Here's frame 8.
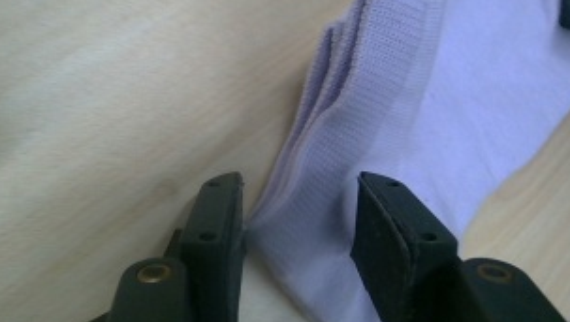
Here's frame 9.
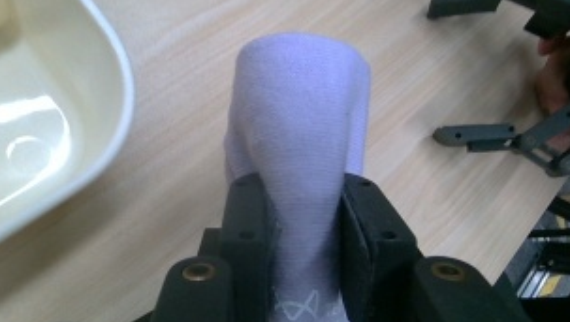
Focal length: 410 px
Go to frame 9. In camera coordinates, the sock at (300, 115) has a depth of three inches.
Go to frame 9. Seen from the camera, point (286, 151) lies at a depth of four inches.
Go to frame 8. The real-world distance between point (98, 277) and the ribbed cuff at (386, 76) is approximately three inches.
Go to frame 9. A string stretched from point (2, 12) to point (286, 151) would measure five inches.
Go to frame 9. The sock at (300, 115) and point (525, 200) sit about ten inches from each other.
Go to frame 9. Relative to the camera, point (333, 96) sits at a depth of four inches.
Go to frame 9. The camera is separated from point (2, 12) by five inches.
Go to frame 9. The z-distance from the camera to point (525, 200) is twelve inches.
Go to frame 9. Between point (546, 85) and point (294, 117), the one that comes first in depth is point (294, 117).
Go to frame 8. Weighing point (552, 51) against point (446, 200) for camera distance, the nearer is point (446, 200).
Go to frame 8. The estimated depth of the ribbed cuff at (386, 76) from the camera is four inches.
